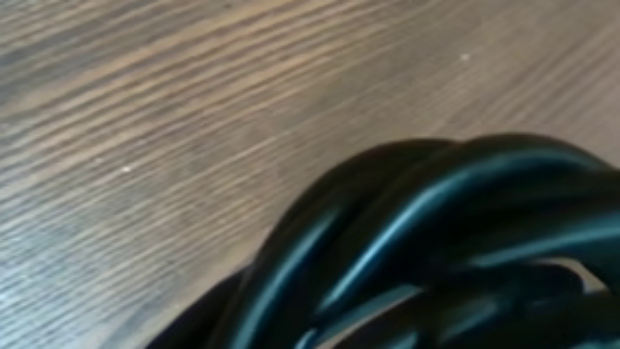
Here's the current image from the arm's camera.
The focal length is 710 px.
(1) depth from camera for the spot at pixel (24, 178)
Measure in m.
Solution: 0.182
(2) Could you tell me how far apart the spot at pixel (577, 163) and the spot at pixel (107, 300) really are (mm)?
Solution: 152
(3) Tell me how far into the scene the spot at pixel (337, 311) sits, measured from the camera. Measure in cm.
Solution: 8.5
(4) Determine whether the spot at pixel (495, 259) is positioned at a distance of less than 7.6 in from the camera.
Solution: Yes
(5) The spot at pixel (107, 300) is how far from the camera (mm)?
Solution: 211
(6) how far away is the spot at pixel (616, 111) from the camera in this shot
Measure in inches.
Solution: 16.1
